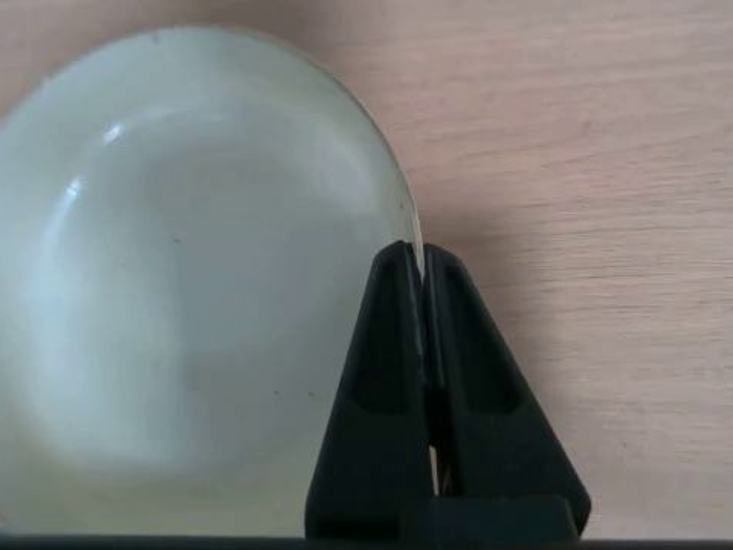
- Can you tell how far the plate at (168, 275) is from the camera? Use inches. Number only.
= 6.6
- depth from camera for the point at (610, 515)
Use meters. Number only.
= 0.145
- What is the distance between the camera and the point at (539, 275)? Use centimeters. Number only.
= 15.5
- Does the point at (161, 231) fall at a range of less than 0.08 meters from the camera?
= No.
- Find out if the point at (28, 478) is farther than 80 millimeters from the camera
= Yes.
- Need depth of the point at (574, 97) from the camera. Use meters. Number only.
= 0.159
